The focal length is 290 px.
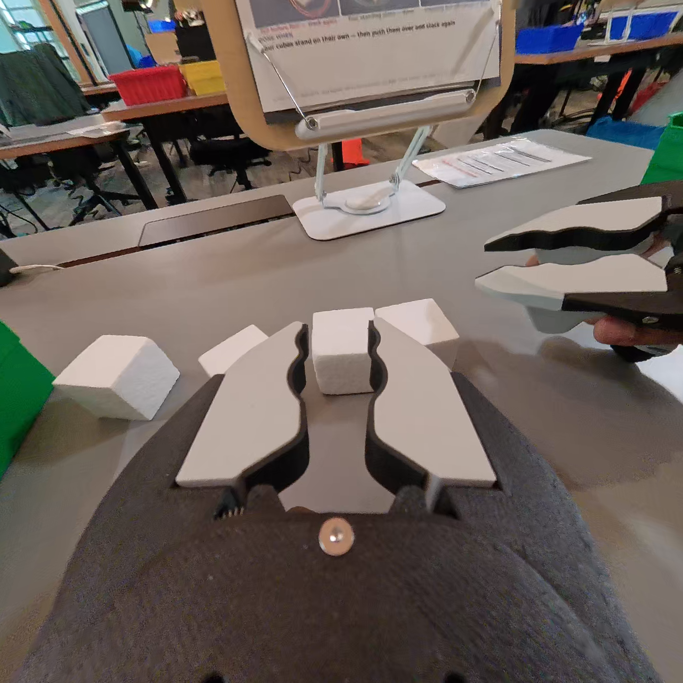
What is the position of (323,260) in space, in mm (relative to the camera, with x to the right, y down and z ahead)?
(-24, -107, 381)

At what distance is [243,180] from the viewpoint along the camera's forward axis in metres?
1.959

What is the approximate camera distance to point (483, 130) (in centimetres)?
259.5

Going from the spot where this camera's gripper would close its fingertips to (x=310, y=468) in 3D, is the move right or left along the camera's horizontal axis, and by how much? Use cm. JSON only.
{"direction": "left", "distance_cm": 2.0}

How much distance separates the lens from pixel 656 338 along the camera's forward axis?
0.558 ft

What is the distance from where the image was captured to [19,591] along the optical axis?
0.162m

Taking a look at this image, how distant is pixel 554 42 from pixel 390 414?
2.632m

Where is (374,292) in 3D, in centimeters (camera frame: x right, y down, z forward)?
(3.7, -5.6, 32.5)

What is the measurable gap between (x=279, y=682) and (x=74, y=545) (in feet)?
0.737

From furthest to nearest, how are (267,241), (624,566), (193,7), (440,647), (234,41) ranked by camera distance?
(193,7)
(267,241)
(234,41)
(624,566)
(440,647)

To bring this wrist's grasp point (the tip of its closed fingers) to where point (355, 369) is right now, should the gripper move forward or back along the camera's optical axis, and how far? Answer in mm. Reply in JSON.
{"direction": "forward", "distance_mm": 67}

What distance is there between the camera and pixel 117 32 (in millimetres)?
1692

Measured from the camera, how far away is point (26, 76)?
6.205 ft

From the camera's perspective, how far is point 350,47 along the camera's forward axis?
0.297 metres

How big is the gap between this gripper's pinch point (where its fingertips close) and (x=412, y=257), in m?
0.260

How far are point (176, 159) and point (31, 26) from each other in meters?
2.943

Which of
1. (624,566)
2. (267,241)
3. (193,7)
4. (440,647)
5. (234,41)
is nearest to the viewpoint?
(440,647)

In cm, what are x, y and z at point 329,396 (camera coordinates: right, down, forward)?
(-1.0, 4.5, 23.5)

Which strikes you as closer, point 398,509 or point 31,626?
point 398,509

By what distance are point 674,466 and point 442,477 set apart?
0.223 metres

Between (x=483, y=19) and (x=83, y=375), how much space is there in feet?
1.719

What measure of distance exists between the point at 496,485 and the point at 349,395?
0.573ft

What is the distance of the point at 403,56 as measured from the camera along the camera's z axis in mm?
310

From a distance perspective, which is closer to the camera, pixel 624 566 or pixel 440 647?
pixel 440 647

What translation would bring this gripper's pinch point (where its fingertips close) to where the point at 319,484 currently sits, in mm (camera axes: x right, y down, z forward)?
(-13, 104, 44)

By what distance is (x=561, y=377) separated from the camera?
9.00 inches

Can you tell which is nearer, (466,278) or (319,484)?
(319,484)
